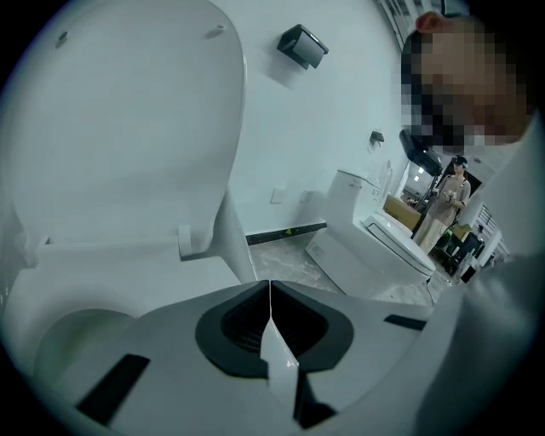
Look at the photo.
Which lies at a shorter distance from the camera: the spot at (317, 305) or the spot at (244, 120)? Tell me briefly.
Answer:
Pretty sure it's the spot at (317, 305).
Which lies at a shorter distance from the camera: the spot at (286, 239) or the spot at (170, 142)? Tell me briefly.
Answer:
Pretty sure it's the spot at (170, 142).
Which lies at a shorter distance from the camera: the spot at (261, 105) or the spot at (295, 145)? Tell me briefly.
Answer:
Pretty sure it's the spot at (261, 105).
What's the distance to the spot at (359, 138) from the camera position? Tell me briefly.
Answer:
It's about 803 millimetres away.
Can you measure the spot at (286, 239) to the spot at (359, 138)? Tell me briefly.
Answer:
Roughly 1005 millimetres in a straight line.
